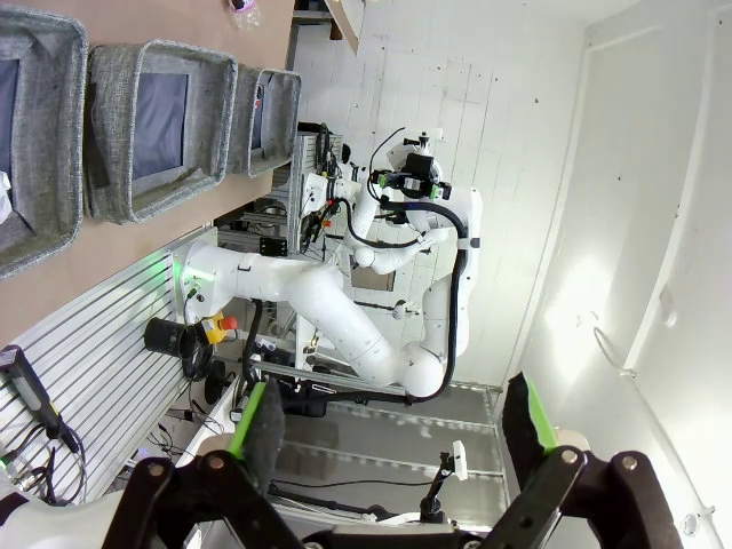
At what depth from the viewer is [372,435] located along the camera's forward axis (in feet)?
11.391

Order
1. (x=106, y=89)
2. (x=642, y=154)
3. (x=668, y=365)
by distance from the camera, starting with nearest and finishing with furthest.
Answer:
(x=106, y=89), (x=668, y=365), (x=642, y=154)

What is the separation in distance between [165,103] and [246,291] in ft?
1.757

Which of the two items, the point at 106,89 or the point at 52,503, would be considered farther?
the point at 52,503

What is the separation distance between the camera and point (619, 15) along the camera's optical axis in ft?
8.198

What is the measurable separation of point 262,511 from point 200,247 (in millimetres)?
1022

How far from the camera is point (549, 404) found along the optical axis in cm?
302.3

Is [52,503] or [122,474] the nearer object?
[52,503]

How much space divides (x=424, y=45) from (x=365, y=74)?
24.27 inches

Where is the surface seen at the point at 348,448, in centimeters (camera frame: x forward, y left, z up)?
(331.3, 19.6, -140.2)

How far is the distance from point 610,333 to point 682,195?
100.7 cm

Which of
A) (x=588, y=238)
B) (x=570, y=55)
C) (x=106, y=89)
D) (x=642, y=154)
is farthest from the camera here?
(x=570, y=55)

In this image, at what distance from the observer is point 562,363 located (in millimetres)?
2980

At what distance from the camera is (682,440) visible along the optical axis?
1.400m

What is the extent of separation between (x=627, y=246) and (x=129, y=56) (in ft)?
8.976

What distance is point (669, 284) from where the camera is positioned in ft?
5.873

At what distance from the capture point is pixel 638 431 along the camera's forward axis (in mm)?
1758

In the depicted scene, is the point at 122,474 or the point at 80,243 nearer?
the point at 80,243

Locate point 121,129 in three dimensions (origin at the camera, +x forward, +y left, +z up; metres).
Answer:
(0.373, 0.272, 0.166)

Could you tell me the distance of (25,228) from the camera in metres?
0.321

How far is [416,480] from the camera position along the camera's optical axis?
3101 mm

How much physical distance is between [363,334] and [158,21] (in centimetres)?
76.6

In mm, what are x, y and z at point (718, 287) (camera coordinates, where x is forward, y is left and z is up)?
(1385, -1550, -22)
